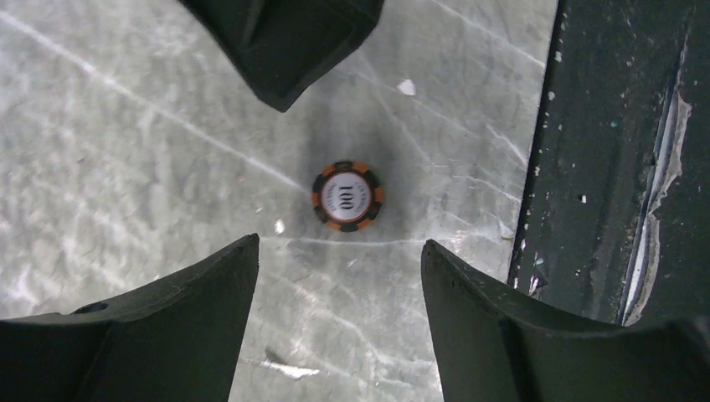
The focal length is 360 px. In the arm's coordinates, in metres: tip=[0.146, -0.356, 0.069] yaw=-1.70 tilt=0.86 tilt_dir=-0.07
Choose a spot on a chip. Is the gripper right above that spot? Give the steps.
Chip: pixel (348, 194)
Going straight down, the gripper lands at: (350, 231)
Error right in the image ~ -0.001 m
Error up in the image ~ 0.021 m
Image right, in the arm's axes = (cos(yaw), sin(yaw)) = (cos(-1.70), sin(-1.70)) = (-0.129, -0.992)
Image up, in the arm's axes = (-sin(yaw), cos(yaw)) = (0.992, -0.129)
Move = error right * image right + error up * image up = -0.001 * (-0.129, -0.992) + 0.021 * (0.992, -0.129) = (0.021, -0.002) m
New position = tip + move = (0.146, -0.356) + (0.021, -0.002) = (0.167, -0.358) m
Distance to move = sqrt(0.021**2 + (-0.002)**2) = 0.021 m
Lined up (within 0.02 m)? 0.021 >= 0.02, so no
